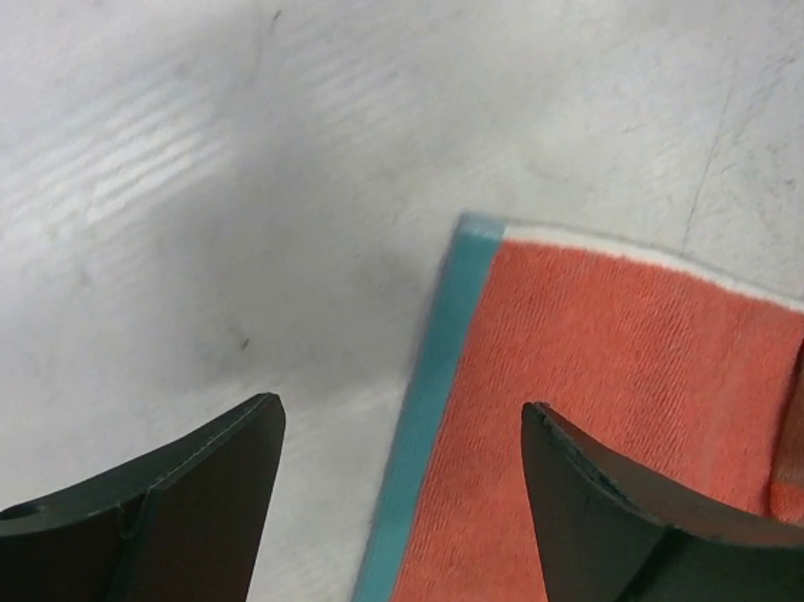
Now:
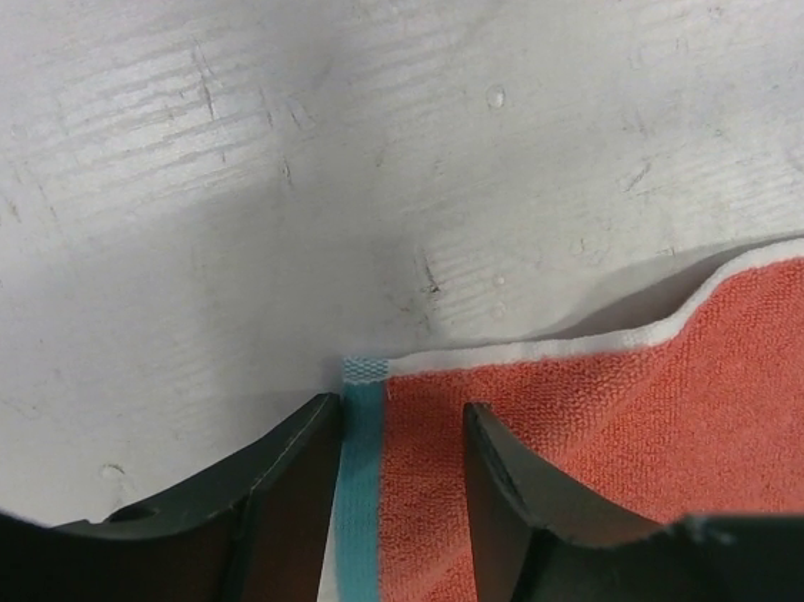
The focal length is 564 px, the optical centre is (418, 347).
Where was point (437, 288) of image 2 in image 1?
[247, 337]
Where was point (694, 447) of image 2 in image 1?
hidden
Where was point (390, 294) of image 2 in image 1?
[207, 350]
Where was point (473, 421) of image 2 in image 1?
on the gripper
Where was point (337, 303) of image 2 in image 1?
[162, 366]
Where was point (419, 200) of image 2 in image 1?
[206, 269]
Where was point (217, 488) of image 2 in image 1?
on the gripper
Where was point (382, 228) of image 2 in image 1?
[181, 299]
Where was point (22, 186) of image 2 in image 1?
out of view
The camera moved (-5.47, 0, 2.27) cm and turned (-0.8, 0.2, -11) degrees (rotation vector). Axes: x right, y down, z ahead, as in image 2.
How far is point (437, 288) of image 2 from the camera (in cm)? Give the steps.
In image 1: (247, 337)
Lens distortion: small
Without the rotation = (247, 337) rotated by (0.8, -0.2, 11) degrees = (251, 296)
Shift in x = 251 - 437 = -186 px
Pixels from centre = 251 - 418 = -167 px
Depth = (focal length × move right - pixels from centre × move ahead) / shift = (564 × (-5.47) - (-167) × 2.27) / (-186) = (-3085.08 - (-379.09)) / (-186) = -2705.99 / (-186) = 14.5 cm
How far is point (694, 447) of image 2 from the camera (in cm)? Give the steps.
In image 1: hidden, so can't triangulate
Depth ≈ 18.1 cm
